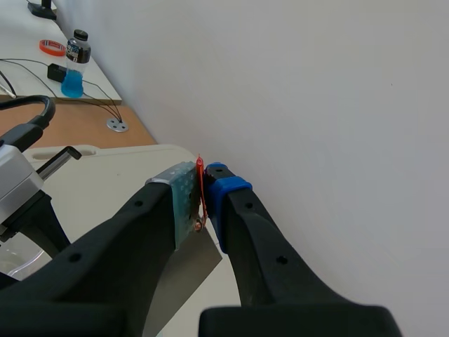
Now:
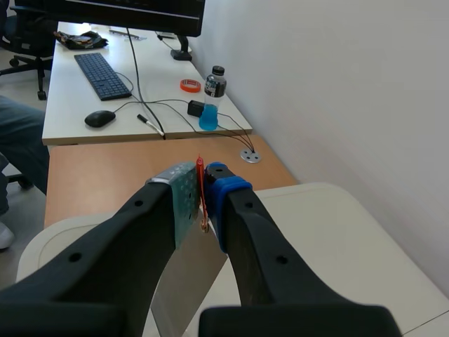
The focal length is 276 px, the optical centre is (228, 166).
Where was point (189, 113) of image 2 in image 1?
[49, 77]
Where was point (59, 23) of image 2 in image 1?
out of view
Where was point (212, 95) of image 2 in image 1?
[74, 60]
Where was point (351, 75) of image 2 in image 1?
[202, 56]
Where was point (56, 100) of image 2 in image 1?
out of view
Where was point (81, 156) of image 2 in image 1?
out of view
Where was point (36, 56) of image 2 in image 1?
out of view
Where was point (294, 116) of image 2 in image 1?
[158, 90]
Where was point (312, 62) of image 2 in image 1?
[173, 40]
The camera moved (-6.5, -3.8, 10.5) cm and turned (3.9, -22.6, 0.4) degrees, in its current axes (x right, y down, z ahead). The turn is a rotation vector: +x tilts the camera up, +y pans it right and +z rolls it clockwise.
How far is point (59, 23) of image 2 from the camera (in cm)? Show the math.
Match in image 1: out of view, so can't triangulate
Depth by eye: about 142.5 cm
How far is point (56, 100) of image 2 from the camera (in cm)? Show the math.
Match in image 1: out of view, so can't triangulate
Depth by eye: about 92.0 cm
